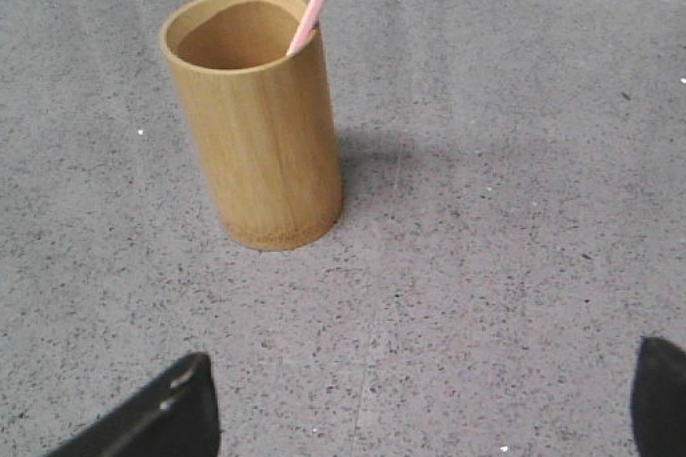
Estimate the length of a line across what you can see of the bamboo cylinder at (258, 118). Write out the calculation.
True span ≈ 7.4 cm
Edge pixels: (193, 140), (329, 96)
Apparent span = √((329 - 193)² + (140 - 96)²) = 143 px
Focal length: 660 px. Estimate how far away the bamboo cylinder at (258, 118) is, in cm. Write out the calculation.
Depth = focal length × true span / apparent span = 660 × 7.4 / 143 = 34.2 cm
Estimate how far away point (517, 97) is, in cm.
50.3
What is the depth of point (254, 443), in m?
0.31
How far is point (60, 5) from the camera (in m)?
0.59
